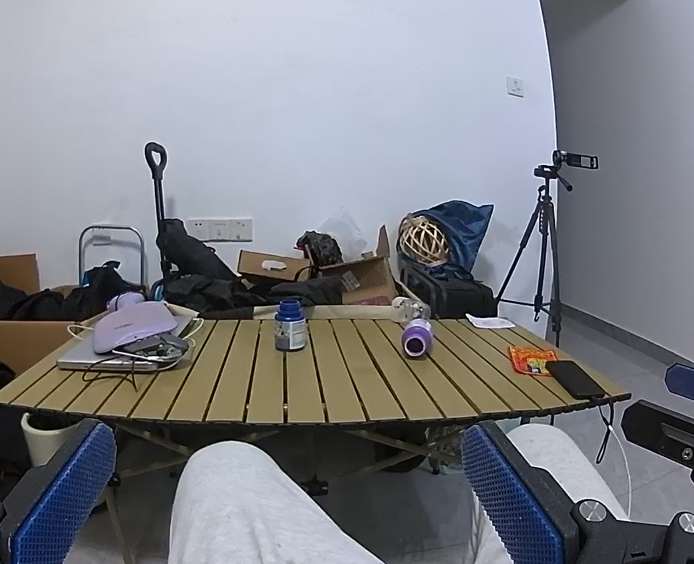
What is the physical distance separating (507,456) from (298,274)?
1126 mm

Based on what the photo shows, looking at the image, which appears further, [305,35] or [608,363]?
[608,363]

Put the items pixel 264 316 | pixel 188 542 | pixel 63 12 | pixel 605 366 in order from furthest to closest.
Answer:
pixel 605 366
pixel 63 12
pixel 264 316
pixel 188 542

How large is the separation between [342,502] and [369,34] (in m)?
1.701

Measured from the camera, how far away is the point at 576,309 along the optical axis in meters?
2.781

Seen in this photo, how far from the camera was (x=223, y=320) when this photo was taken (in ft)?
3.365

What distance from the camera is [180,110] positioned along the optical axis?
1.415 meters

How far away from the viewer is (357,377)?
721mm

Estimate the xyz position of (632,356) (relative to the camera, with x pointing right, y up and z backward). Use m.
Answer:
(1.896, -0.442, -2.191)

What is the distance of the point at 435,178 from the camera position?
1624mm

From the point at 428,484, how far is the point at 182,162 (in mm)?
1429

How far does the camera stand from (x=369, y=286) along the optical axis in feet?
4.123

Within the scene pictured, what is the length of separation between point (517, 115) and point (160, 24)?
157.9 cm

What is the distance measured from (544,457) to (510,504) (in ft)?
1.209

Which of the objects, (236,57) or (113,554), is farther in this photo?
(236,57)

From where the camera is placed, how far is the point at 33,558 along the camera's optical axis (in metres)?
0.048

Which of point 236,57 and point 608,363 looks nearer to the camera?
point 236,57

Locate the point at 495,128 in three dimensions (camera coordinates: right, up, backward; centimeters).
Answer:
(66.8, 66.7, -163.8)

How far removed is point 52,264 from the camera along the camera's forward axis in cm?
140.0

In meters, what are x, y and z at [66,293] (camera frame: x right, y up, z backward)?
(-0.996, -0.028, -1.225)

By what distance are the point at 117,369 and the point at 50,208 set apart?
1.176 m

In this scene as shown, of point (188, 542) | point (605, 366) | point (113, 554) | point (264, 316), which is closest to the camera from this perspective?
point (188, 542)

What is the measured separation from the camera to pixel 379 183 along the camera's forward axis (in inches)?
62.58
